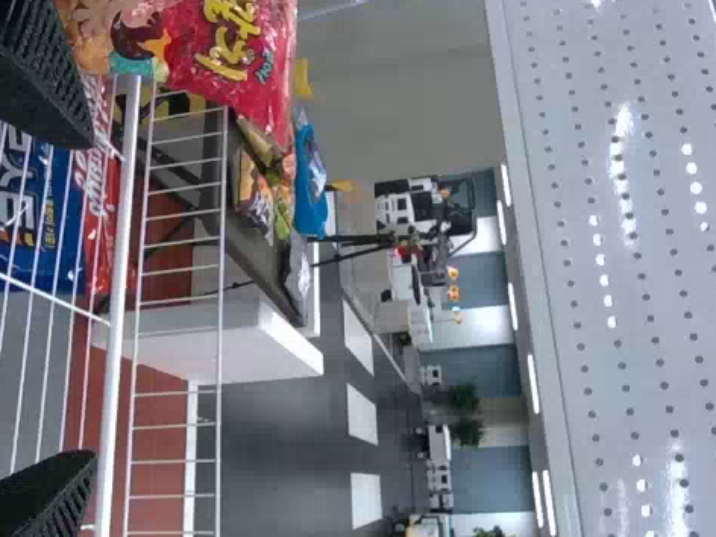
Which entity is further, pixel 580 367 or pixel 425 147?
pixel 425 147

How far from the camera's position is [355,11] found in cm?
187.8

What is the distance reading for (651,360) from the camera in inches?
16.46

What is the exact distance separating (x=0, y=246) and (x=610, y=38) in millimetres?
523

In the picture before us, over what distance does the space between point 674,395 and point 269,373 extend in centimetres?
210.2

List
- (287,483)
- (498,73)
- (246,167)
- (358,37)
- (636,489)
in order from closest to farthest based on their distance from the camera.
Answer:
(636,489), (498,73), (246,167), (358,37), (287,483)

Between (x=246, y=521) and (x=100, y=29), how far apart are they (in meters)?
3.061

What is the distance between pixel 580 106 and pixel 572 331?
18.6 centimetres

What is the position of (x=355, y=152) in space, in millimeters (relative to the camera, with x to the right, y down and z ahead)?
(-11, -463, 2420)

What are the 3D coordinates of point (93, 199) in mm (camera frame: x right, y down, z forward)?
(-234, -61, 520)

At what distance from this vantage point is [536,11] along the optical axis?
0.529 metres

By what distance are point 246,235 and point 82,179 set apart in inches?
33.85

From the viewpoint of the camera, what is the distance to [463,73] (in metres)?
2.059

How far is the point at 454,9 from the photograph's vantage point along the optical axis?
187.5cm

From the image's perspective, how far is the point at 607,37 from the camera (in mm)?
508

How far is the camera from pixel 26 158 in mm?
476

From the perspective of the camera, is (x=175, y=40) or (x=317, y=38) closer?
(x=175, y=40)

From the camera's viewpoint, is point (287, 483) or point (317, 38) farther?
point (287, 483)

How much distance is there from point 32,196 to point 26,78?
1.361 ft

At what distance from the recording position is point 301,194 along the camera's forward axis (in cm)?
177.5

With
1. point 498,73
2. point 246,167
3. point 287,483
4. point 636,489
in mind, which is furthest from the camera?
point 287,483

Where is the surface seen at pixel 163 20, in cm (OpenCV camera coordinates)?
(-15.5, -19.7, 47.4)

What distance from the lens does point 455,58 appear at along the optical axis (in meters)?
2.002
